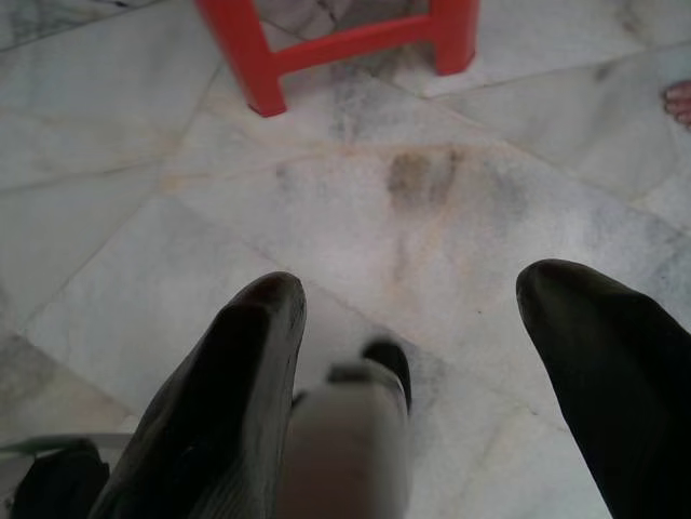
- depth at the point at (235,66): 55.4 centimetres
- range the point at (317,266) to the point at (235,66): 29.7 centimetres
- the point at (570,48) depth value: 63.9 centimetres
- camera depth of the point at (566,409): 8.5 centimetres
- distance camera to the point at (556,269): 9.1 centimetres
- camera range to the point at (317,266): 66.4 centimetres
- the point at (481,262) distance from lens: 63.7 centimetres
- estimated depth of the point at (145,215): 70.5 centimetres
